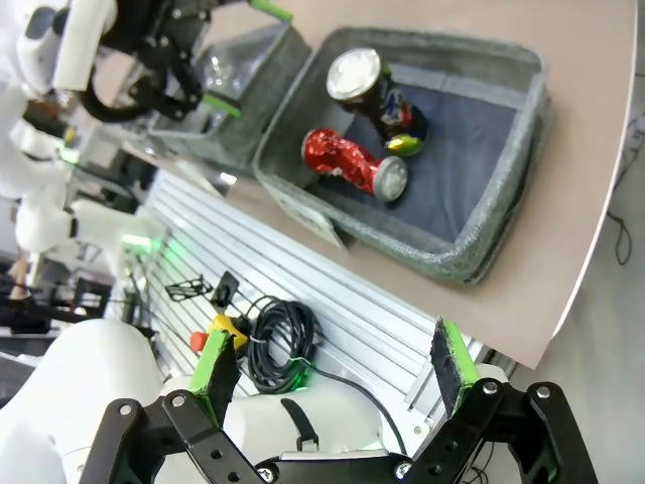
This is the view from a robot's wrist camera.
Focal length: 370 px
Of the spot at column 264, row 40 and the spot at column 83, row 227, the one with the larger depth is the spot at column 83, row 227.
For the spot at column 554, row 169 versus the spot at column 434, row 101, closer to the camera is the spot at column 554, row 169.
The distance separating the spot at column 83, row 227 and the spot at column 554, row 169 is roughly 1.016 m.
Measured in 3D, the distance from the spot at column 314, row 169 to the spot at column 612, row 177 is 0.336 m.
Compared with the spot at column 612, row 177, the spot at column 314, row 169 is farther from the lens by 0.177 m.
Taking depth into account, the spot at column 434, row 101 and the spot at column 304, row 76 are 0.163 m apart.
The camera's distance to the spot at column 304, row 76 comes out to 0.426 m.
